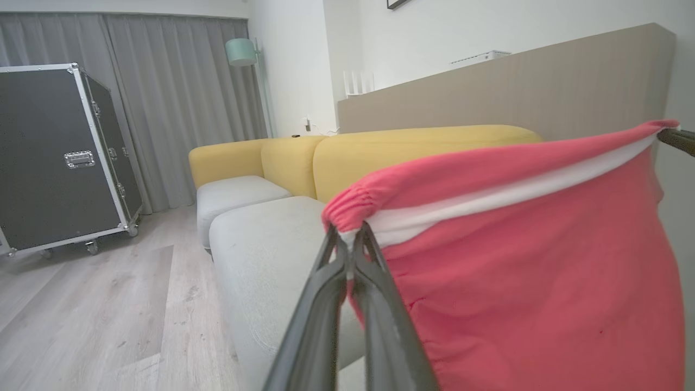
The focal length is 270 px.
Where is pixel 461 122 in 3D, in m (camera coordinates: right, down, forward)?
(0.441, -0.335, 1.030)

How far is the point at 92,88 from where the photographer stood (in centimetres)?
179.7

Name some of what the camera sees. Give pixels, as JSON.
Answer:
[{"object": "white band", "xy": [505, 196]}]

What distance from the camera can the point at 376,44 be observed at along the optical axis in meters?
1.692

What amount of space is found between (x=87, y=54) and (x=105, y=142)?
1.301 m

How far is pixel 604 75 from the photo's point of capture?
2.104 feet

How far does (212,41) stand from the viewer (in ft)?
9.381

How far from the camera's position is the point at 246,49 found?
2.564 metres

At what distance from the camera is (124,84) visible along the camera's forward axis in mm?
2532

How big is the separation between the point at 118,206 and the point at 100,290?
74.4 cm

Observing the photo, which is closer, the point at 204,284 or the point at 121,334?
the point at 121,334

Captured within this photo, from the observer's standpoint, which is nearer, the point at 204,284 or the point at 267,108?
the point at 204,284

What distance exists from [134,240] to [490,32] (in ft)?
8.841

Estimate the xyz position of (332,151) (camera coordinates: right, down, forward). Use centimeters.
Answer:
(-8.1, -29.2, 136.3)

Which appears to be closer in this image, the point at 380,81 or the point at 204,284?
the point at 204,284

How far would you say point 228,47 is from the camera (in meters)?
2.566

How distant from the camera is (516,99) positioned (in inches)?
33.07

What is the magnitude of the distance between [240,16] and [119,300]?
3.068 metres
